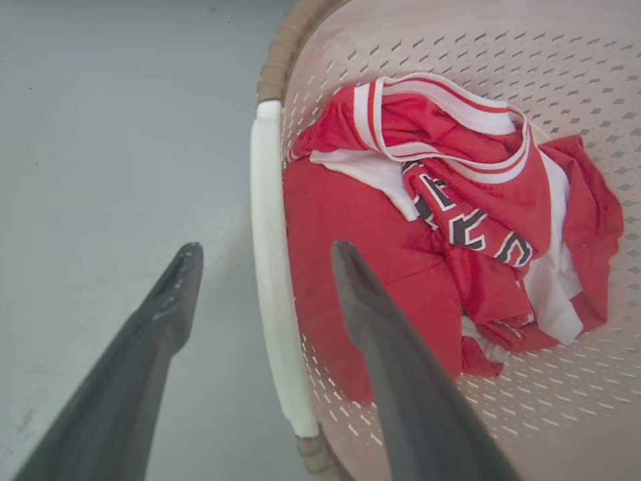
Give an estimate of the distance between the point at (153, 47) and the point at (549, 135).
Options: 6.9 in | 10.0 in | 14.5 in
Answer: 14.5 in
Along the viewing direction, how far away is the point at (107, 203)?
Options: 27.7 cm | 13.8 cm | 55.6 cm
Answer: 27.7 cm
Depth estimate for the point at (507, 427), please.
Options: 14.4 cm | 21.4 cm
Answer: 21.4 cm
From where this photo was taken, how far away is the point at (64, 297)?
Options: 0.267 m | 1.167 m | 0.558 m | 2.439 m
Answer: 0.267 m
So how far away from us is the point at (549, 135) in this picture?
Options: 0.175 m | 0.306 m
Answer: 0.306 m
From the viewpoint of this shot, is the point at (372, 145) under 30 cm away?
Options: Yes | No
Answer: Yes
